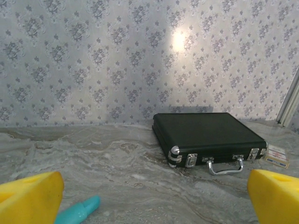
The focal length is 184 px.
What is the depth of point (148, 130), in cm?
63.7
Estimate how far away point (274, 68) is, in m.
0.747
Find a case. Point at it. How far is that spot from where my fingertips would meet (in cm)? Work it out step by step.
Where the fingertips would meet: pixel (154, 181), depth: about 9.3 cm
Case: pixel (205, 133), depth: about 52.8 cm
Ahead = object depth - fingertip depth = 52.8 - 9.3 = 43.5 cm
Right of the fingertips: about 15.4 cm
Down from the fingertips: about 2.5 cm
Distance = sqrt(ahead^2 + right^2 + down^2) = sqrt(43.5^2 + 15.4^2 + 2.5^2) = 46.2 cm
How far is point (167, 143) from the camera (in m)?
0.487
